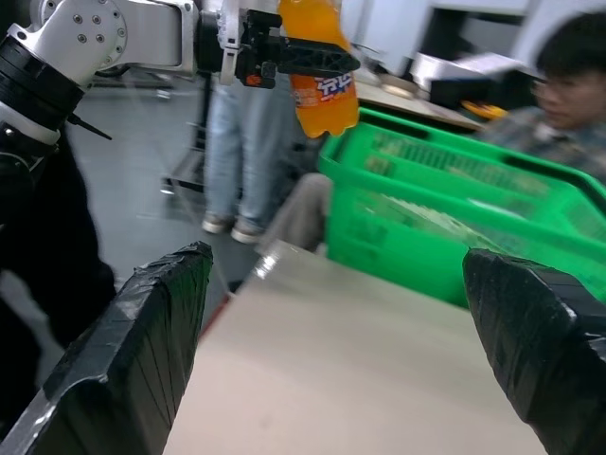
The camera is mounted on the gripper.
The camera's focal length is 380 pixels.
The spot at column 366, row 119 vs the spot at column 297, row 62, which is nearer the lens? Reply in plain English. That's the spot at column 297, row 62.
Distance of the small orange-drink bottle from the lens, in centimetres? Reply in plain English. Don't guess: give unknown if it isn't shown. Looks like 38.1 cm.
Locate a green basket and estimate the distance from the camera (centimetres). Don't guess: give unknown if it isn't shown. column 446, row 237, 47.2 cm
